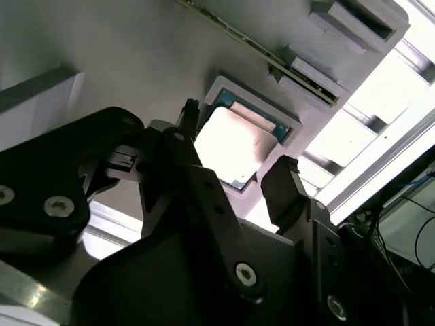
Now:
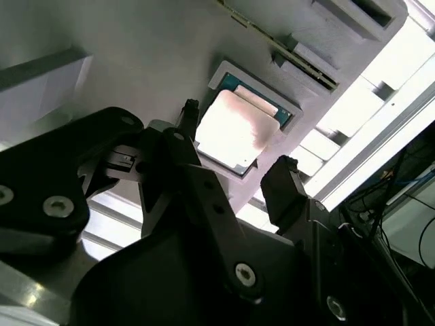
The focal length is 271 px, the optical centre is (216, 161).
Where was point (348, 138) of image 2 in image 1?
[342, 168]
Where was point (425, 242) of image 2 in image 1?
[421, 243]
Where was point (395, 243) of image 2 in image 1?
[392, 244]
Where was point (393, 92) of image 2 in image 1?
[386, 125]
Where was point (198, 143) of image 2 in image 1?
hidden
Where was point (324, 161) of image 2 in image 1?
[319, 189]
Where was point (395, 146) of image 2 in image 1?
[388, 175]
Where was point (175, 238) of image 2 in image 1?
on the gripper
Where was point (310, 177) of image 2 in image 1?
hidden
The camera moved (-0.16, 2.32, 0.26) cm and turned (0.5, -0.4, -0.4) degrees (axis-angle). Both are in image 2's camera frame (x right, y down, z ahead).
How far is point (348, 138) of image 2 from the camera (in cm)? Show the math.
Same point in image 1: (342, 168)
Lens distortion: small
Without the rotation = (342, 168) rotated by (-0.5, 0.4, 0.4) degrees = (344, 171)
Shift in y = 171 − 138 = 33 px
Pixels from centre = 171 − 161 = 10 px
Depth = (focal length × move down − pixels from centre × move ahead) / shift = (271 × 2.32 − 10 × 0.26) / 33 = (628.72 − 2.6) / 33 = 626.12 / 33 = 19.0 cm
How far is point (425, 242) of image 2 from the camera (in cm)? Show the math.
Same point in image 1: (421, 243)
Lens distortion: small
Without the rotation = (421, 243) rotated by (-0.5, 0.4, 0.4) degrees = (424, 247)
Shift in y = 247 − 242 = 5 px, too small to triangulate
Estimated depth ≈ 118.9 cm
